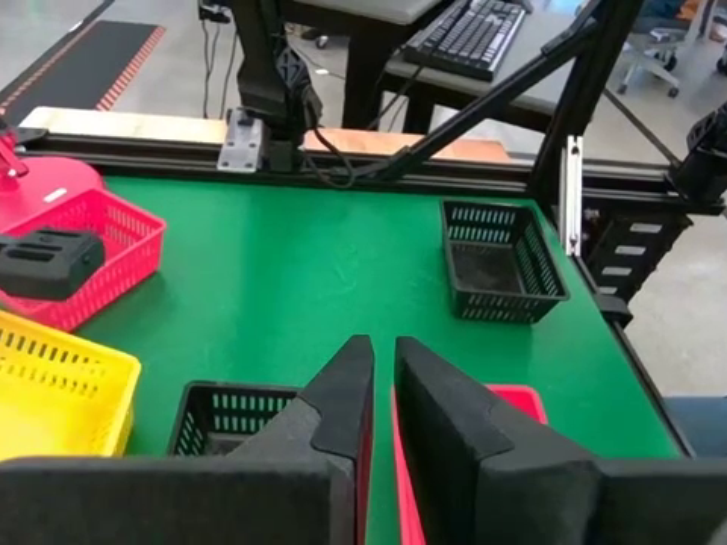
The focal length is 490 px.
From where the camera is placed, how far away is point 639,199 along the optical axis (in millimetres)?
697

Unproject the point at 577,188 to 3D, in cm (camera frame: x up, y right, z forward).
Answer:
(10.4, 26.3, 61.9)

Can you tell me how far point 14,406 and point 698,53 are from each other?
476.2 centimetres

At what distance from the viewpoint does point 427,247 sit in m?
0.58

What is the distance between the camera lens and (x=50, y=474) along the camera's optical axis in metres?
0.03

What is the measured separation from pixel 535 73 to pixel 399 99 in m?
0.35

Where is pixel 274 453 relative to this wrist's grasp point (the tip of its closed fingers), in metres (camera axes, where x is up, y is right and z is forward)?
(-0.002, -0.015, -0.051)

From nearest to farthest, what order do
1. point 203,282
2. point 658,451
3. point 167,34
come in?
point 658,451
point 203,282
point 167,34

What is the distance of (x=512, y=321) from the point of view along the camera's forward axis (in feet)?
1.64

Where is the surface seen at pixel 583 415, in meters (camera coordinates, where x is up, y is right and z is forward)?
(-0.124, 0.190, 0.433)

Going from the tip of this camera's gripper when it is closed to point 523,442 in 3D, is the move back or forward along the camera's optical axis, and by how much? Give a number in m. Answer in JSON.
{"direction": "back", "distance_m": 0.048}

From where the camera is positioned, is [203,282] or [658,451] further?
[203,282]

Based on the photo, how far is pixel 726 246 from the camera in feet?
7.12

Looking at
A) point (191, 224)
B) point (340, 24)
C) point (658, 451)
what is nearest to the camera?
point (658, 451)

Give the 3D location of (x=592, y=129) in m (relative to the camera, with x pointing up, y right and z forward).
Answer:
(0.815, 1.301, 2.862)

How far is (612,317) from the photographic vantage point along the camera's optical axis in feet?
1.76

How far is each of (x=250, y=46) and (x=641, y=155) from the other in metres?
2.73

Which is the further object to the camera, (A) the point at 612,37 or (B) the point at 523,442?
(A) the point at 612,37

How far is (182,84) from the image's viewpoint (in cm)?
257.2

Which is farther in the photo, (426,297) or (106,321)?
(426,297)

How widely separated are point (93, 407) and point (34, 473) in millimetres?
367

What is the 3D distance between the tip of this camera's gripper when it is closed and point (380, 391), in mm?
327

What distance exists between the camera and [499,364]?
463mm

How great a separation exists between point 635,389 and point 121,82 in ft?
9.08

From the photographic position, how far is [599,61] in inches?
22.09

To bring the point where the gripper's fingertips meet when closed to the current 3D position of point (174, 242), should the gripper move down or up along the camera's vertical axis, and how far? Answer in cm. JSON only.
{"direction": "up", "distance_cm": 5.2}

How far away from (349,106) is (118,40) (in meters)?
2.70
